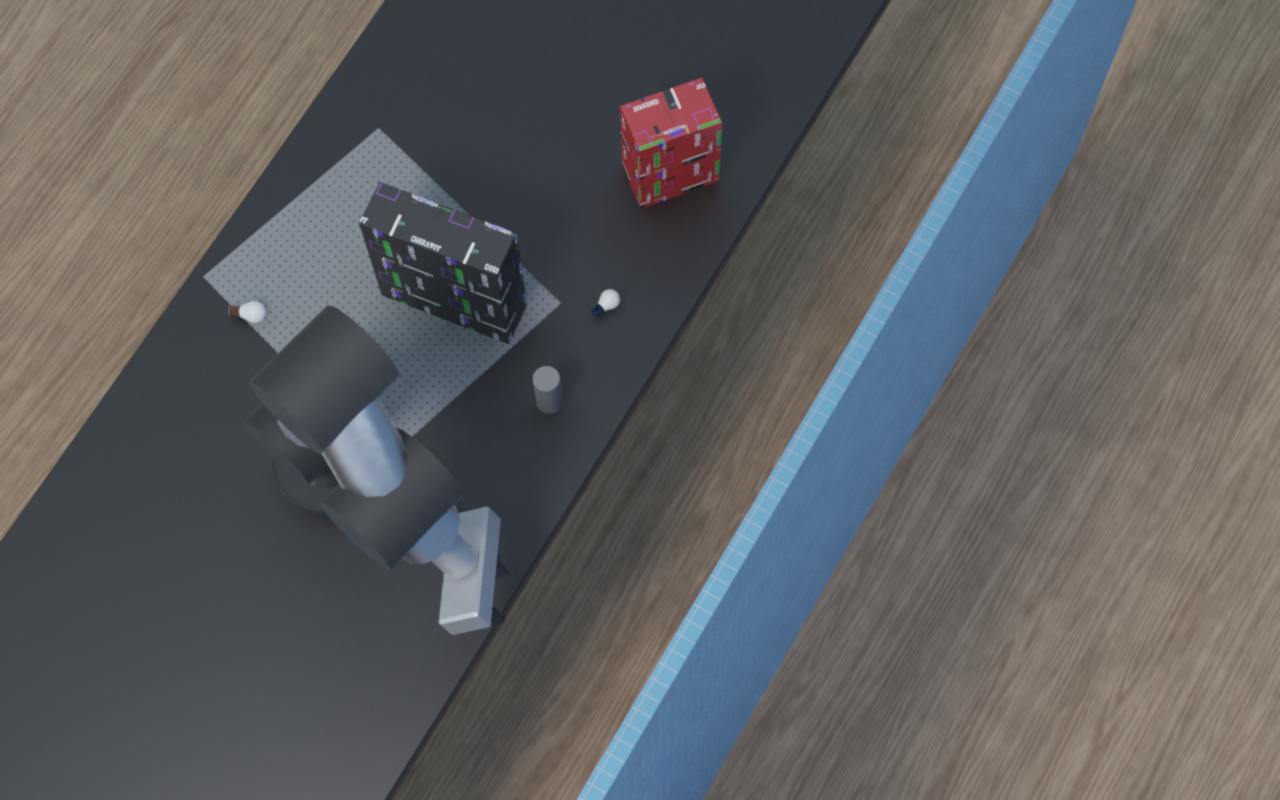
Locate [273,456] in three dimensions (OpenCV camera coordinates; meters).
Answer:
(-0.408, 0.063, 2.452)

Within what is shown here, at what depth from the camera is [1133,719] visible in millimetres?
3114

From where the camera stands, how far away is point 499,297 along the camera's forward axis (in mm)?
2501

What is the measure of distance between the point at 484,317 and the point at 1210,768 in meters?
1.26

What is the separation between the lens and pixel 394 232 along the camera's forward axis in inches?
96.78

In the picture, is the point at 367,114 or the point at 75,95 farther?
the point at 75,95

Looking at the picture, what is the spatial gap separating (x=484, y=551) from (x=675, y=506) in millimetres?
903

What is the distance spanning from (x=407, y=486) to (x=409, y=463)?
0.02 m

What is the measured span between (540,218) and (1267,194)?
1291 mm

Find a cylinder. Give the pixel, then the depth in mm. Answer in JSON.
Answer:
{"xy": [548, 389], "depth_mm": 2536}

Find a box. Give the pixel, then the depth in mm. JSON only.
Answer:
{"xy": [445, 262], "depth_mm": 2467}

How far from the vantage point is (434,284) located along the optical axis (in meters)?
2.55

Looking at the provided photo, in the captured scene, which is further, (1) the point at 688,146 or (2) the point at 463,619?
(1) the point at 688,146

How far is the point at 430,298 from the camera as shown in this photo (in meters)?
2.60

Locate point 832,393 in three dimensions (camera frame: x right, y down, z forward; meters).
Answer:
(0.183, -0.006, 2.095)

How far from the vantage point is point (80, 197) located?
340.5cm

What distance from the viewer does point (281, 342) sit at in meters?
2.65

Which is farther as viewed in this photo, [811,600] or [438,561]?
[811,600]

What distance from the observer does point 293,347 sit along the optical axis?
7.004 ft
